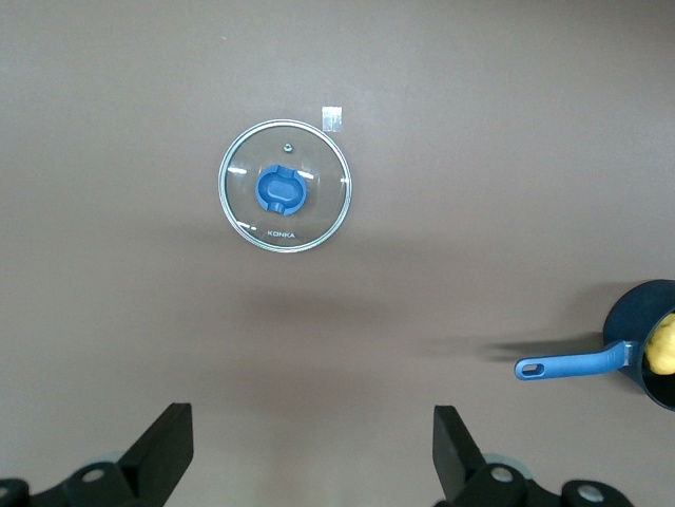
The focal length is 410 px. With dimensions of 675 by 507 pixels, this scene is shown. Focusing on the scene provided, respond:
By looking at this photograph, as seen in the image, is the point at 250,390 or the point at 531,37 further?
the point at 250,390

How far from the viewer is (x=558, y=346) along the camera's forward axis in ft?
1.99

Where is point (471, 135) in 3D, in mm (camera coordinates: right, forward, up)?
(171, 531, 159)

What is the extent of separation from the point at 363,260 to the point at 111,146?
0.36 metres

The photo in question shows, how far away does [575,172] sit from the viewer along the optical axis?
0.55 m

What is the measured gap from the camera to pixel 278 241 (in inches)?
21.67

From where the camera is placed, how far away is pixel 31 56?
49.2cm

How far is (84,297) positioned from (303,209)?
0.33 meters

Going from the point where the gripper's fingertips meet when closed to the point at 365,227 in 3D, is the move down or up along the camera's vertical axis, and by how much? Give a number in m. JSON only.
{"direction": "up", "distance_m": 0.103}

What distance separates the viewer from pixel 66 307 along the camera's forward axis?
56.6 centimetres

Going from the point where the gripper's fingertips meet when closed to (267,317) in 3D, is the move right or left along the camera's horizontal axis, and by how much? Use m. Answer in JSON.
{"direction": "left", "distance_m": 0.094}

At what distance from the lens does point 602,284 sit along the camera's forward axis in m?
0.59

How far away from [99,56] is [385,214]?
0.41 metres

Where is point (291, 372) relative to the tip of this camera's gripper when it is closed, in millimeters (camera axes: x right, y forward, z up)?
(-62, 436, -105)

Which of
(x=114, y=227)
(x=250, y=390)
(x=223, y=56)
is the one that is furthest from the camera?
(x=250, y=390)

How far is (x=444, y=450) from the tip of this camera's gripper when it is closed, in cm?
5.5

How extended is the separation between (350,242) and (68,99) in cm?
39.8

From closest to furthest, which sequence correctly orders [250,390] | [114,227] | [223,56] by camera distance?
[223,56]
[114,227]
[250,390]

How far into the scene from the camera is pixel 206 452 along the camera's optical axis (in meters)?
0.63

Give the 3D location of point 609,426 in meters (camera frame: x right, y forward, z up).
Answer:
(0.425, 0.641, -0.266)

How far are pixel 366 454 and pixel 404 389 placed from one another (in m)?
0.13

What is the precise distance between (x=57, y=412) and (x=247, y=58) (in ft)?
1.88

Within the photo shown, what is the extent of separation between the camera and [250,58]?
0.50 meters

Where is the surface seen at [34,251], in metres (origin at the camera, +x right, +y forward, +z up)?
(-0.414, 0.547, 0.008)

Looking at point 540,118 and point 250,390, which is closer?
point 540,118

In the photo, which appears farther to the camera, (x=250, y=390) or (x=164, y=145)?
(x=250, y=390)

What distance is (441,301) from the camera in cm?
58.3
